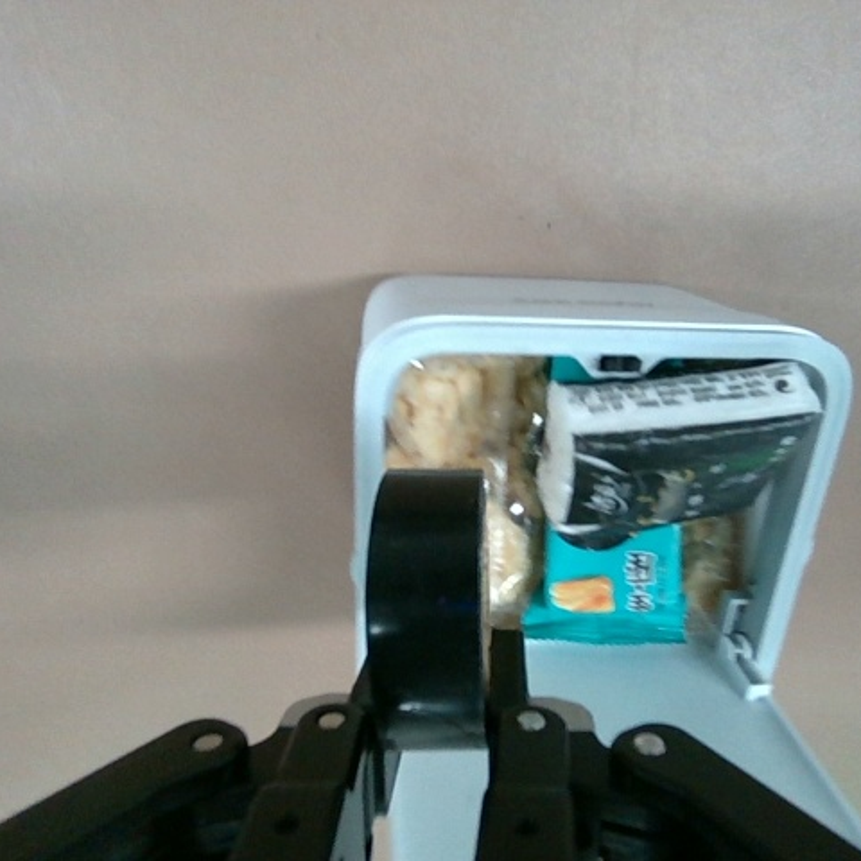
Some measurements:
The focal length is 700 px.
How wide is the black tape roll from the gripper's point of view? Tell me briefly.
In reality, the black tape roll is 0.02 m wide.
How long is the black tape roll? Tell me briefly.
The actual length of the black tape roll is close to 0.05 m.
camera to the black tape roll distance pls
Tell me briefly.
Looking through the camera, the black tape roll is about 0.13 m away.
